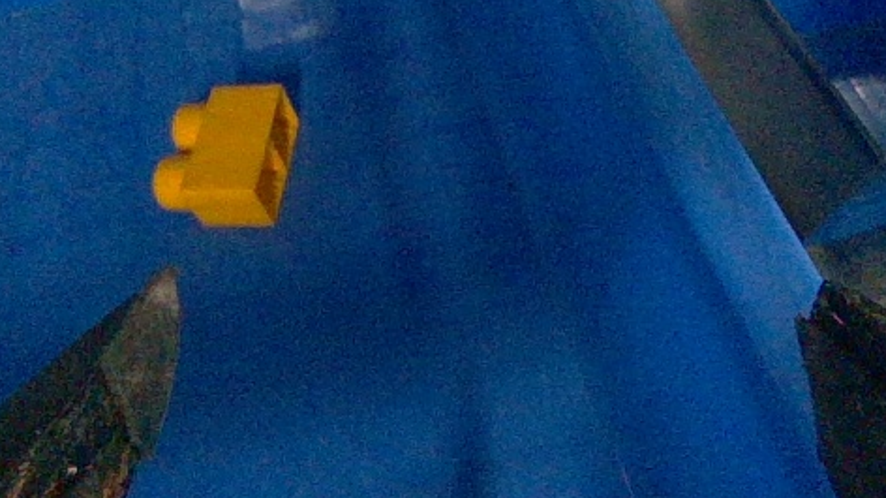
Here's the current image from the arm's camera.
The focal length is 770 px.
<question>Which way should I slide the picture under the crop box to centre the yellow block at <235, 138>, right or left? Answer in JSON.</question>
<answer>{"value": "right"}</answer>
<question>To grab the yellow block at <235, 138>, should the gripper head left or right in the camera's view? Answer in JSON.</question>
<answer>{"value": "left"}</answer>
